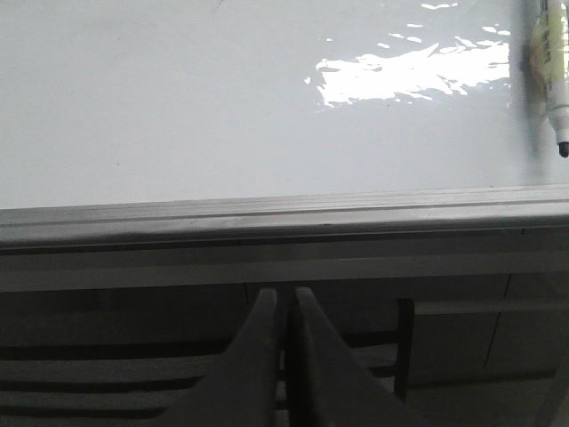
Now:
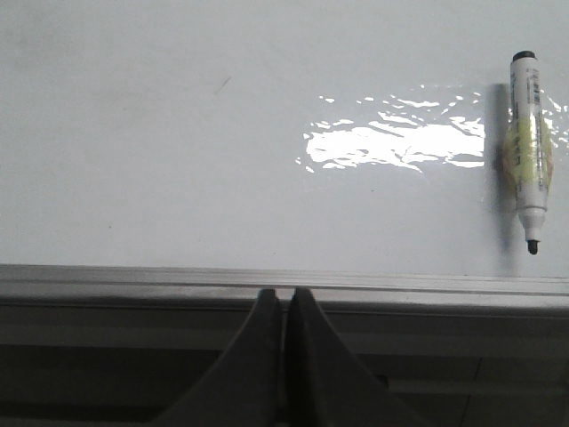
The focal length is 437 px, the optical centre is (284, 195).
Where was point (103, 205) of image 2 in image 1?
[109, 143]
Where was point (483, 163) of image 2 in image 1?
[508, 65]
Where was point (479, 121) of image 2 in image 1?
[503, 19]
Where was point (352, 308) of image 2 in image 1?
[372, 228]
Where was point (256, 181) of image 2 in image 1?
[264, 106]
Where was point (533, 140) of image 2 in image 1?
[565, 31]
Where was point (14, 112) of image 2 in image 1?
[8, 54]
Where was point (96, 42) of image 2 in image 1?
out of view
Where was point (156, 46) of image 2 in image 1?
out of view
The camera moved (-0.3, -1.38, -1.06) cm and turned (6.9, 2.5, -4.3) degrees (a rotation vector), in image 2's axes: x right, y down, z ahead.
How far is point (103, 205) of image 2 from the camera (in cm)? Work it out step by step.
Same point in image 1: (109, 143)
Lens distortion: small
With the camera's turn undone = (109, 143) rotated by (-6.9, -2.5, 4.3) degrees = (91, 182)
Shift in y = 182 - 205 = -23 px
Pixels from centre = 182 - 195 = -13 px
Depth = (focal length * move down - pixels from centre * move ahead) / shift = (437 * (-1.38) - (-13) * (-1.06)) / (-23) = (-603.06 - 13.78) / (-23) = -616.84 / (-23) = 26.8 cm
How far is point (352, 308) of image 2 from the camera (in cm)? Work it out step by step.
Same point in image 1: (372, 228)
Lens distortion: small
With the camera's turn undone = (372, 228) rotated by (-6.9, -2.5, 4.3) degrees = (349, 287)
Shift in y = 287 - 308 = -21 px
Pixels from centre = 287 - 195 = 92 px
Depth = (focal length * move down - pixels from centre * move ahead) / shift = (437 * (-1.38) - 92 * (-1.06)) / (-21) = (-603.06 - (-97.52)) / (-21) = -505.54 / (-21) = 24.1 cm
